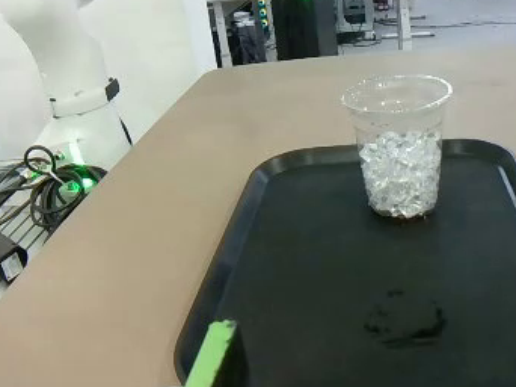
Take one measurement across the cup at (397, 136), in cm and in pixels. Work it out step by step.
Actual size ≈ 11.5 cm
Endpoints: (397, 76), (397, 216)
Size in pixels = 216 − 76 = 140 px
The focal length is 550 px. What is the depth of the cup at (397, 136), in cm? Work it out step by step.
Distance = focal length × actual size / size in pixels = 550 × 11.5 / 140 = 45.2 cm
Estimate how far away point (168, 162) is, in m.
0.63
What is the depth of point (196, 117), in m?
0.77
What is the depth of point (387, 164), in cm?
42.1
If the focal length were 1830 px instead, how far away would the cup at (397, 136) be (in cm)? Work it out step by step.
Distance = focal length × actual size / size in pixels = 1830 × 11.5 / 140 = 150.3 cm
